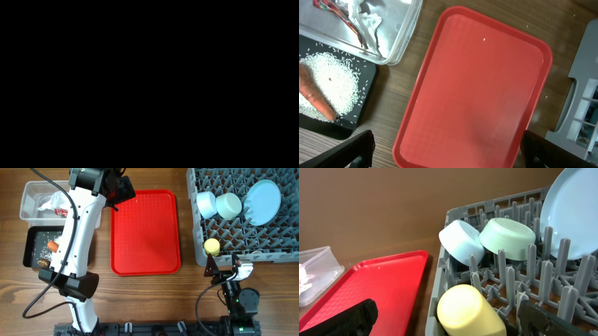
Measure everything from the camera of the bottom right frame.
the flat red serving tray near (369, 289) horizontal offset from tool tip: Left by 0.220 metres.
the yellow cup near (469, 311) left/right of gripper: Right.
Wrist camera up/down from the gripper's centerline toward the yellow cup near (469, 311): Down.
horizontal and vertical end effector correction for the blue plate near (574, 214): Right by 0.251 metres, up by 0.015 metres.
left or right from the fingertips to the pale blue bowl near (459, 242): Right.
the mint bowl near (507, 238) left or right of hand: Right.
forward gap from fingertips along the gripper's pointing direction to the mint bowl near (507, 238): 0.196 metres.
